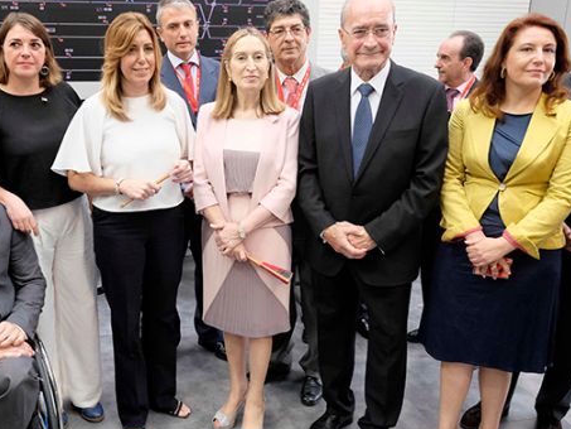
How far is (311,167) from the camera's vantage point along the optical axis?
2.40m

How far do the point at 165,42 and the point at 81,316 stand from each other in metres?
1.52

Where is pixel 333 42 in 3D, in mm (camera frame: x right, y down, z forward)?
(467, -1720, 5987)

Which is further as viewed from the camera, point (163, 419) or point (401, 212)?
point (163, 419)

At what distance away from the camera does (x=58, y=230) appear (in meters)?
2.44

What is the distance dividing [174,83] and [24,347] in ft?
5.26

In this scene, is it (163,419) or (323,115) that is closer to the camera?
(323,115)

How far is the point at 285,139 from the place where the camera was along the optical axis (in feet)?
7.90

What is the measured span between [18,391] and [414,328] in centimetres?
267

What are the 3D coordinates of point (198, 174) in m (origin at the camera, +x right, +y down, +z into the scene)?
(-0.37, -0.17, 2.45)

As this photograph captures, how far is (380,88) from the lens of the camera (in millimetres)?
2297

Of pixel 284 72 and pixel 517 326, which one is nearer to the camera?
pixel 517 326

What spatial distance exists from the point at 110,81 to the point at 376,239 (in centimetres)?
122

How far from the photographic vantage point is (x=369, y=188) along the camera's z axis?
7.47 feet

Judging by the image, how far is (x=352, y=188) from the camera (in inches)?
90.3

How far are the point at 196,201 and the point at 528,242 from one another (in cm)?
127

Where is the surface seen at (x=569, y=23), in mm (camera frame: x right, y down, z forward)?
(2743, -1862, 6086)

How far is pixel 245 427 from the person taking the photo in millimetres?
2618

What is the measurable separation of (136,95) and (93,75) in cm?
313

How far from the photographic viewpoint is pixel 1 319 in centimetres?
212

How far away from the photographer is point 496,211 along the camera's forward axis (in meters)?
2.25
